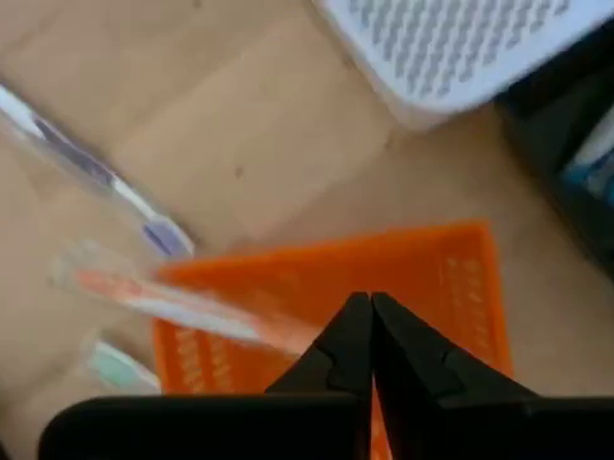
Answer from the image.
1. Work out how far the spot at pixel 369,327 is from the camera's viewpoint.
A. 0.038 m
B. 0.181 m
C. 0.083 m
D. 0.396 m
C. 0.083 m
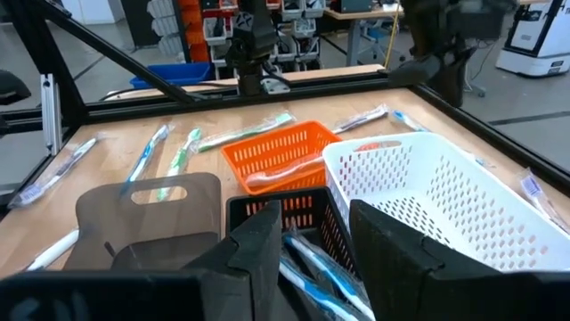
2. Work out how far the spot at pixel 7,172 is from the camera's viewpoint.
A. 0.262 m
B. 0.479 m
B. 0.479 m
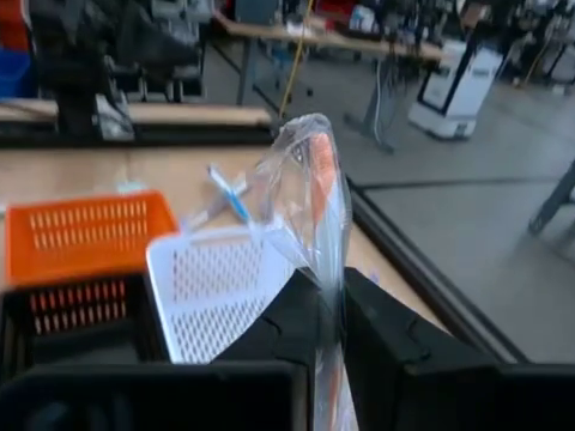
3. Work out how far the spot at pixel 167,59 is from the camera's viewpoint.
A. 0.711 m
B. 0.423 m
B. 0.423 m
